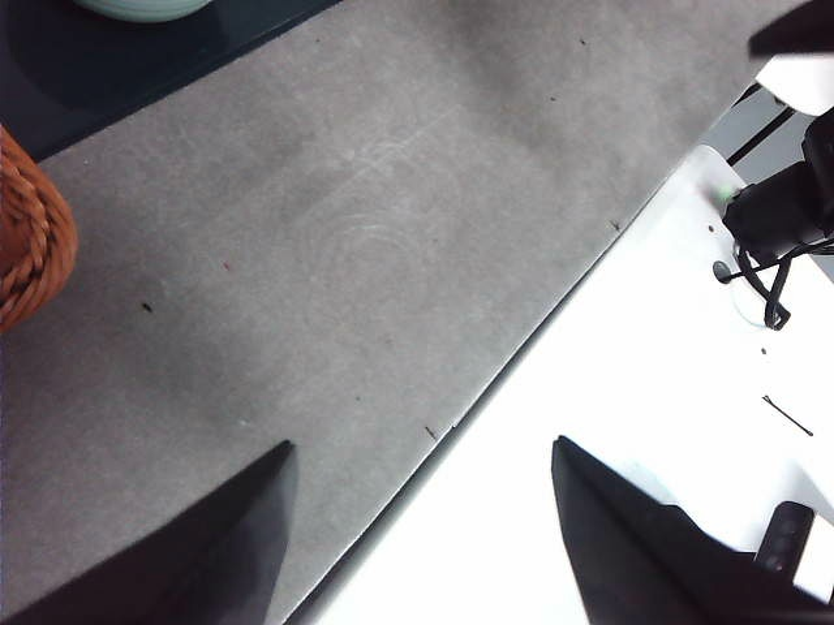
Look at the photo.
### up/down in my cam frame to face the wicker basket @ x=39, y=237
Up.

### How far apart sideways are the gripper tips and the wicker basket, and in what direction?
142 millimetres to the left.

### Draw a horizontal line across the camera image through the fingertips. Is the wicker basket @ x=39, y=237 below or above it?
Above.

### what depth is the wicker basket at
216 millimetres.

